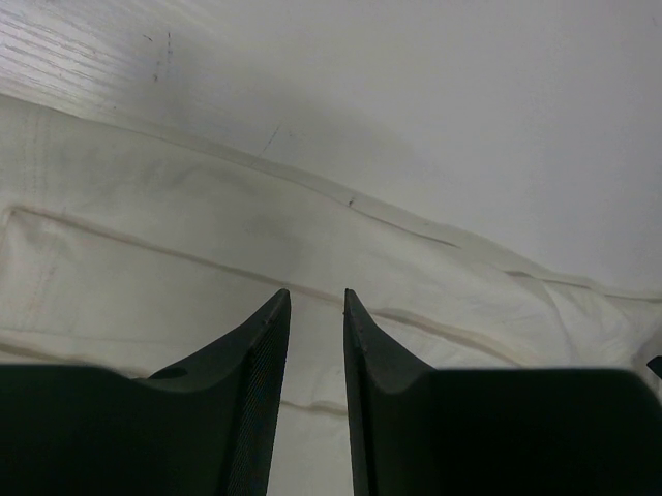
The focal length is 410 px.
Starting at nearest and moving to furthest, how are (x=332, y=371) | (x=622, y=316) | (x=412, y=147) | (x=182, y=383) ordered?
(x=182, y=383)
(x=412, y=147)
(x=332, y=371)
(x=622, y=316)

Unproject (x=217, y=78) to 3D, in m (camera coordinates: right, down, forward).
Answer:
(-0.047, -0.072, 0.168)

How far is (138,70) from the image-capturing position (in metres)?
0.156

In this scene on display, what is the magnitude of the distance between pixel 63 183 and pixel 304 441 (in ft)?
0.631

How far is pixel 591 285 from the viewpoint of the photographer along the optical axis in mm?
317

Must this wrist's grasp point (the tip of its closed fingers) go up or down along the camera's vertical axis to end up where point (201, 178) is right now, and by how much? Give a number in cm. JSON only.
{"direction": "up", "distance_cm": 4.9}

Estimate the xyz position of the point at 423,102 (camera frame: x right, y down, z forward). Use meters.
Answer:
(0.048, -0.077, 0.209)

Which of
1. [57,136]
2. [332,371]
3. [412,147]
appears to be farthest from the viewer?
[332,371]

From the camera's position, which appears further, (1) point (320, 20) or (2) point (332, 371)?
(2) point (332, 371)

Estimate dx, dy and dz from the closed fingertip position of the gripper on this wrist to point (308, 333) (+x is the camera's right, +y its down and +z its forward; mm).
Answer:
(-6, 28, 76)

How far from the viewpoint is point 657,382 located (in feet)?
1.263

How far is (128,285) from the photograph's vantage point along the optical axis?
17.9 centimetres

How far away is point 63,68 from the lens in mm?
147

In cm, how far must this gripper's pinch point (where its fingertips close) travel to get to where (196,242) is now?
7.0

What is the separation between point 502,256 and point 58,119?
25.1 centimetres

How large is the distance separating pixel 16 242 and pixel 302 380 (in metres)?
0.153

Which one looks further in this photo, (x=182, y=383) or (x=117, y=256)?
(x=117, y=256)

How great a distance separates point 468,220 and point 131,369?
0.658ft

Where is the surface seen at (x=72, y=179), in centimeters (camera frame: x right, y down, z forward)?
(-10.1, -2.9, 15.8)

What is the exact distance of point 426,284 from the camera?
249 millimetres

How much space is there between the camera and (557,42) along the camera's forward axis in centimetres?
23.0

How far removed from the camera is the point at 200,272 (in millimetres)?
191

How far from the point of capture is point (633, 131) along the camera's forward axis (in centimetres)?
28.1

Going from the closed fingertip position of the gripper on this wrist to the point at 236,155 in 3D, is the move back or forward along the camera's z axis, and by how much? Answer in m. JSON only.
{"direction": "forward", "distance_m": 0.032}

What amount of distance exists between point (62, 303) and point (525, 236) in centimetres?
26.6

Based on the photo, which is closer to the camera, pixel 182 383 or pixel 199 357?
pixel 182 383

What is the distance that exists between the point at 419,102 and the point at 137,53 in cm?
13.1
